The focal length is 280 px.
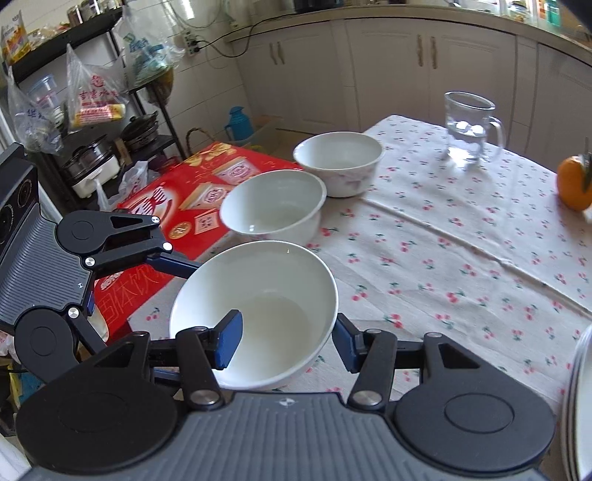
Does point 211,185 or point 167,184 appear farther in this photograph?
point 167,184

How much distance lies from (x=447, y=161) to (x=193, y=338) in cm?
41.8

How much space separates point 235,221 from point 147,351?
218mm

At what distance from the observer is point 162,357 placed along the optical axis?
88 mm

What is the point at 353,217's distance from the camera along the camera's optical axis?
0.31 meters

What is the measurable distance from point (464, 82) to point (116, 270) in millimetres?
1187

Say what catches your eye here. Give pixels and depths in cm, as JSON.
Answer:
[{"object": "red carton", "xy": [192, 192], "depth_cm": 47.6}]

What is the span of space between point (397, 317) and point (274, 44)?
5.088 ft

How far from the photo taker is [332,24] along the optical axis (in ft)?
2.99

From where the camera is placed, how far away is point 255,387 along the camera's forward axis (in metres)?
0.12

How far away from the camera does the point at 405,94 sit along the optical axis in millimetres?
966

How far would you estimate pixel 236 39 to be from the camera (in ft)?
4.13

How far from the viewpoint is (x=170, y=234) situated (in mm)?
402

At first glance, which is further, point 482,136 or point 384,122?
point 384,122

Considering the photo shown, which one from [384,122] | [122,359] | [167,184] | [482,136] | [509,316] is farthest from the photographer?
[167,184]

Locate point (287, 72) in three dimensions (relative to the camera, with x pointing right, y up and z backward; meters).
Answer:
(0.002, 1.006, -1.290)

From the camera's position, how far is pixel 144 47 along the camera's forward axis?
744 millimetres

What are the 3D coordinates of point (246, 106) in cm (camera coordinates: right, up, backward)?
(-27.5, 100.3, -166.1)
